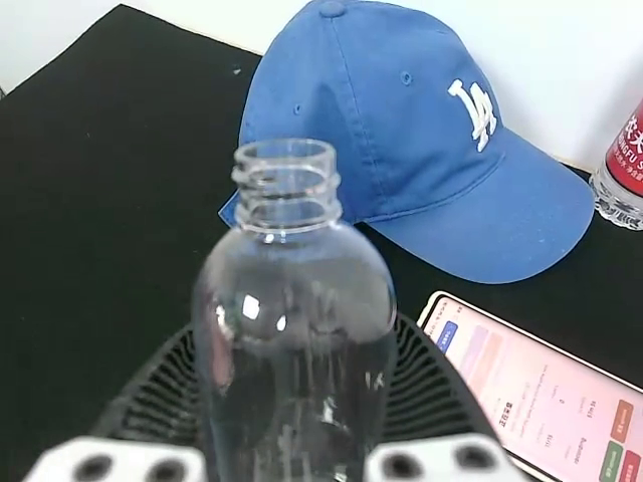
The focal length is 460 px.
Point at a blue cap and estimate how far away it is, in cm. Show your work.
Location: (402, 151)
Edges: (275, 38), (572, 246)
Size in the image = √((572 - 275)² + (246 - 38)²) = 363 px
Actual size ≈ 22.3 cm
Depth = focal length × actual size / size in the image = 460 × 22.3 / 363 = 28.3 cm
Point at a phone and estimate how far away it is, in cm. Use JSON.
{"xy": [543, 392], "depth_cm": 26.0}
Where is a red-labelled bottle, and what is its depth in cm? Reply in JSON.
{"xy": [623, 171], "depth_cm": 28.8}
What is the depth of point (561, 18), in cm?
30.0
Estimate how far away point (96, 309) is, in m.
0.304
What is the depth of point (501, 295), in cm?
28.8
